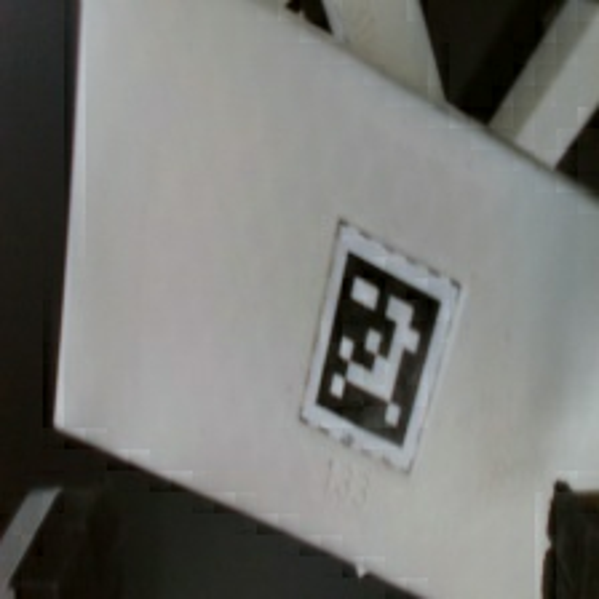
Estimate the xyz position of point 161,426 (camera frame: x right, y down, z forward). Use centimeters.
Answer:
(-3.0, 1.6, 9.0)

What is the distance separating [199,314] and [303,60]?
0.034 metres

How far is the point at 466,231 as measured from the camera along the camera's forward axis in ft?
0.265

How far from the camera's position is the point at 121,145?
0.253 ft

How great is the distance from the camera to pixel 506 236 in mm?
81

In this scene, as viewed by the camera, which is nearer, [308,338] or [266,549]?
[308,338]

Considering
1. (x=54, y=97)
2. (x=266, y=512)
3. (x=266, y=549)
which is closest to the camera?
(x=266, y=512)

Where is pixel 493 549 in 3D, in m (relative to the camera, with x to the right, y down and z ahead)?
(0.043, 0.033, 0.096)

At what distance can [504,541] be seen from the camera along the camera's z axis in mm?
96

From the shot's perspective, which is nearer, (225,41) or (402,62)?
(225,41)

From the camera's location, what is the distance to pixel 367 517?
95mm

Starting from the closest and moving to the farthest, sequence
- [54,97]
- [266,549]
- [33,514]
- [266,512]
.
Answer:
1. [33,514]
2. [266,512]
3. [54,97]
4. [266,549]

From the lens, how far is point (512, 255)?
8.2cm

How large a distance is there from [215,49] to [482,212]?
0.052m

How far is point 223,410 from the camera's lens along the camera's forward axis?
8.9cm

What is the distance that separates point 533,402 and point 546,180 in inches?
1.04

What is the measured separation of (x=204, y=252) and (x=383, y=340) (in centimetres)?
3.7

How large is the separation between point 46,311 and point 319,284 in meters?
0.259

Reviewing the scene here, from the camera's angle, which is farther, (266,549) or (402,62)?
(266,549)

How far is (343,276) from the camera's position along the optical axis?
0.083 meters

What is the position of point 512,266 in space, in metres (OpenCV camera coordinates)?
(0.040, -0.003, 0.082)

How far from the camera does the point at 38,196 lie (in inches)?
10.19

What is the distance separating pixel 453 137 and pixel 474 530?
0.166ft
